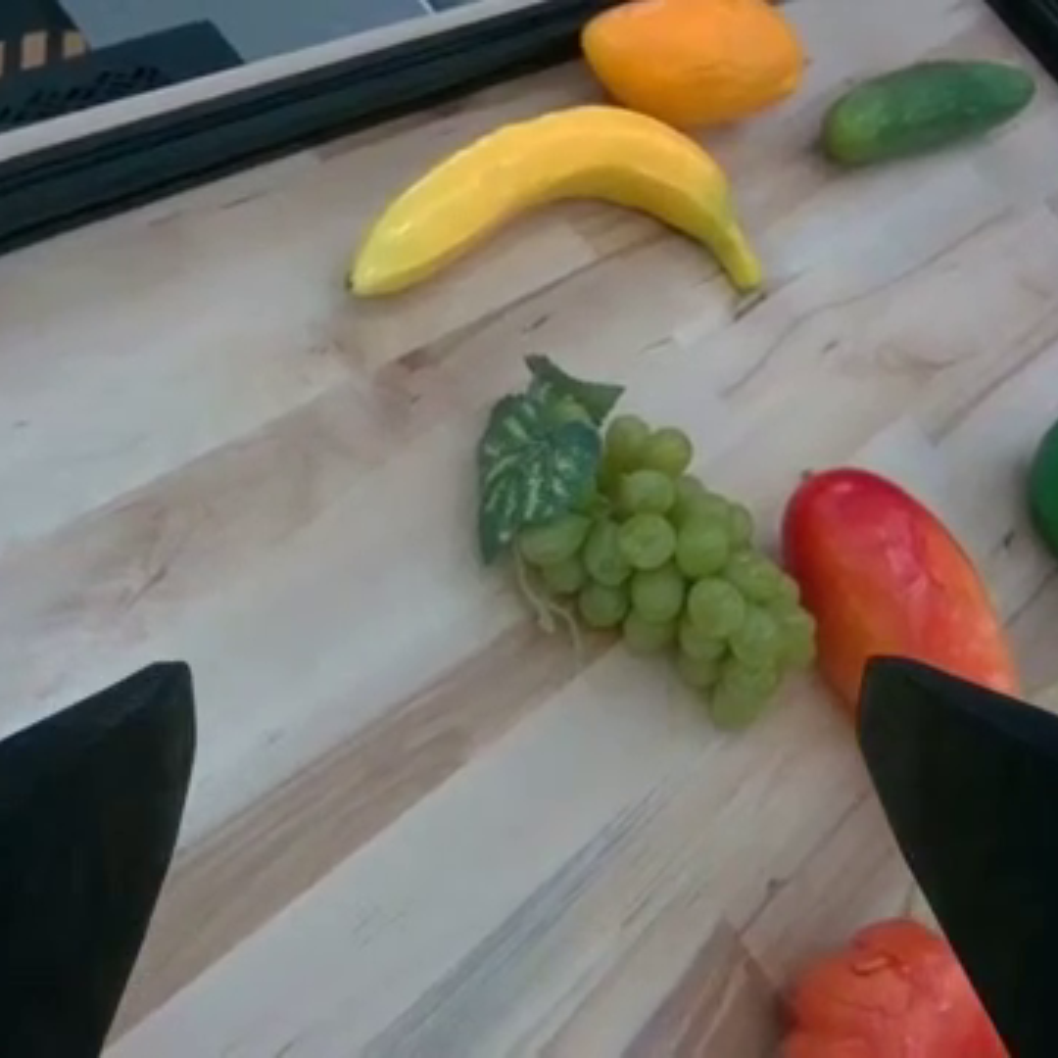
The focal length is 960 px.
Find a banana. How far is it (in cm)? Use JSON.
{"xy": [553, 180], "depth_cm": 38.3}
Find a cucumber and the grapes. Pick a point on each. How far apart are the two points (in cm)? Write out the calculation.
Cucumber: pixel (927, 107), depth ≈ 48.4 cm
Grapes: pixel (671, 559), depth ≈ 31.3 cm
Difference across the image ≈ 28.7 cm
Depth difference = 48.4 - 31.3 = 17.1 cm
Straight-line distance = √(difference across the image² + depth difference²) = √(28.7² + 17.1²) = 33.4 cm
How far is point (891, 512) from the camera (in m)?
0.336
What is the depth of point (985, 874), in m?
0.085
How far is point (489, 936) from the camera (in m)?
0.287
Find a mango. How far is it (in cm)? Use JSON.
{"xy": [891, 577], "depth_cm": 32.8}
